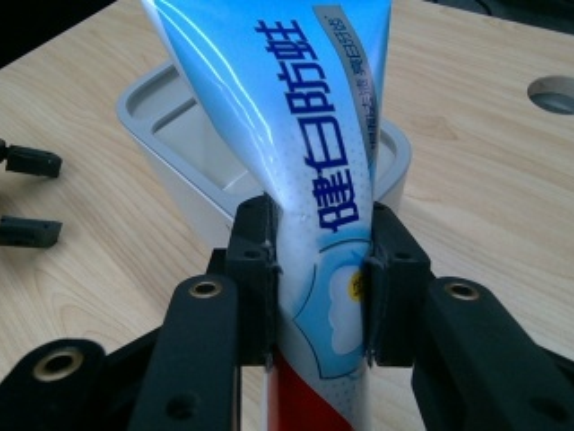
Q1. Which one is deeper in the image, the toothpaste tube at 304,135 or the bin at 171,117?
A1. bin

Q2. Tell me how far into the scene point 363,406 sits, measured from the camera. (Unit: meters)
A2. 0.090

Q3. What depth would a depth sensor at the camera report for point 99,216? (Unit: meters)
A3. 0.309

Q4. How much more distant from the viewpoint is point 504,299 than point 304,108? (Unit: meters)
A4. 0.148

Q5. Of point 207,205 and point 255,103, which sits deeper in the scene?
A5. point 207,205

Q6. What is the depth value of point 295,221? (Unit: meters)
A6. 0.081

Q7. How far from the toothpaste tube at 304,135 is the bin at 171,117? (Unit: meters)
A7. 0.134

